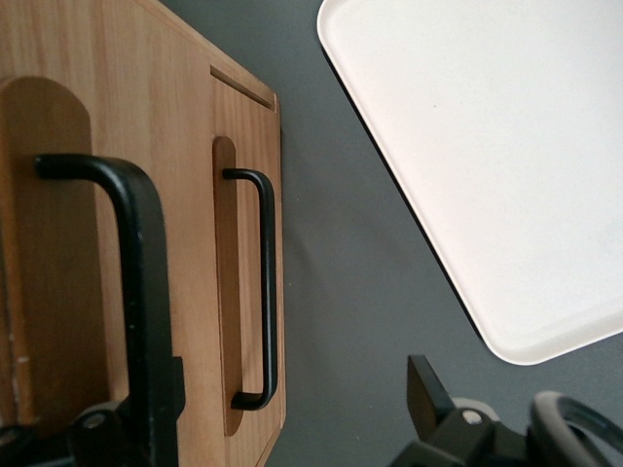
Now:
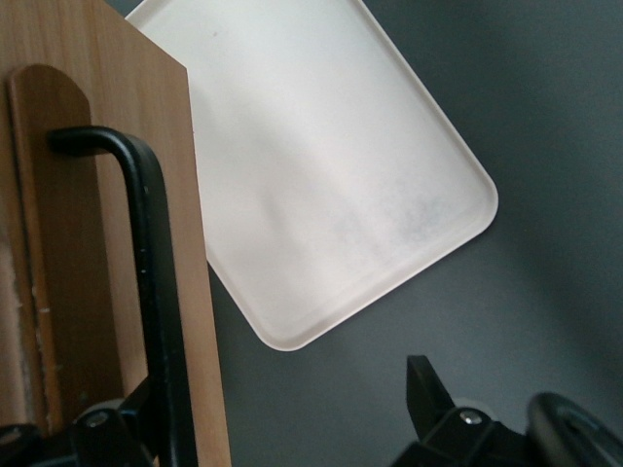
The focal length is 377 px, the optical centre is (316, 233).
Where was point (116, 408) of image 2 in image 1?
on the gripper
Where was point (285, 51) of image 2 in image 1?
[576, 18]
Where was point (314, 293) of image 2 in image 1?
[558, 305]
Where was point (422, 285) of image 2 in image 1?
out of view
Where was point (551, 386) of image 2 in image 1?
out of view
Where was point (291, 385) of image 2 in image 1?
[508, 400]
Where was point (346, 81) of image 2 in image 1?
out of view
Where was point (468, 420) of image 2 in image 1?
on the gripper
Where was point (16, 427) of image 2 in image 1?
on the gripper
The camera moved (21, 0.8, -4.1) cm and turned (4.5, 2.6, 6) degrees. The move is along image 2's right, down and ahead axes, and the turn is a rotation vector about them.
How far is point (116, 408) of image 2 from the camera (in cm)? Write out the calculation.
In image 1: it moves with the camera, so can't triangulate
Estimated depth: about 10.9 cm
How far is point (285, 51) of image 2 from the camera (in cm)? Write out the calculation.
In image 1: (576, 18)
Lens distortion: small
With the camera's turn undone = (576, 18) rotated by (-4.5, -2.6, -6) degrees = (521, 38)
Disparity in x = 521 - 285 = 236 px
Pixels from centre = 521 - 316 = 205 px
Depth = (focal length * move right - pixels from centre * move ahead) / disparity = (377 * 21 - 205 * (-4.1)) / 236 = (7917 - (-840.5)) / 236 = 8757.5 / 236 = 37.1 cm
